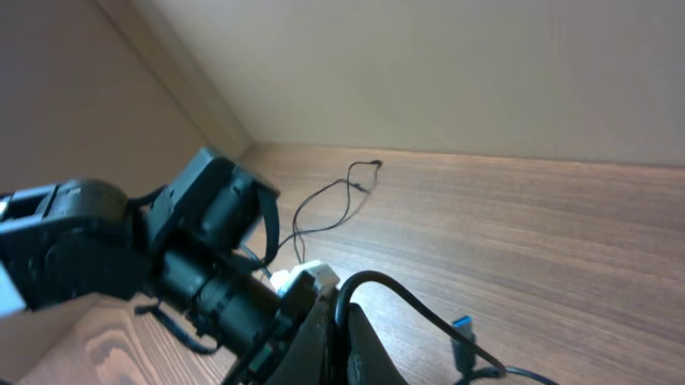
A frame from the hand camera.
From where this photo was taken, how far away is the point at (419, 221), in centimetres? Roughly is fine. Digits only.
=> 56
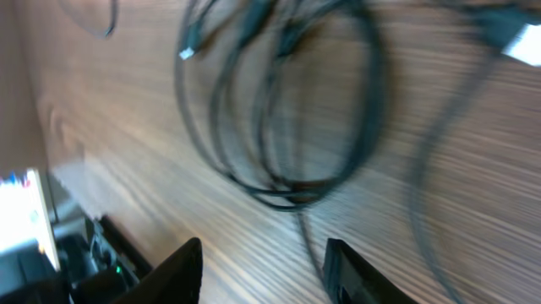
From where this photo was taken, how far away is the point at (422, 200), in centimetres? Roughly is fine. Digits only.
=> 14
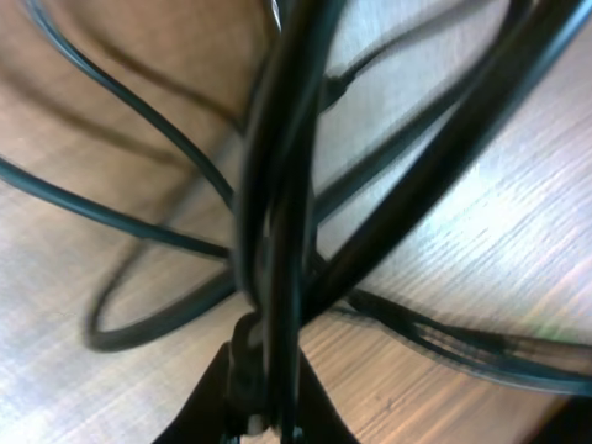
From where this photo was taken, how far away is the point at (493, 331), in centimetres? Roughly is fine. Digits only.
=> 25
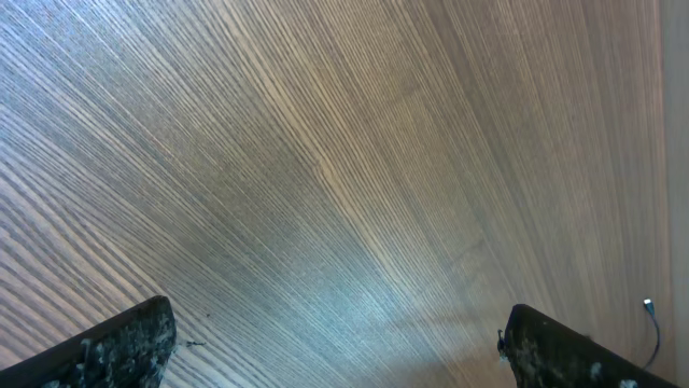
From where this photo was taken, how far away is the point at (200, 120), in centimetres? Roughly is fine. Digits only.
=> 20
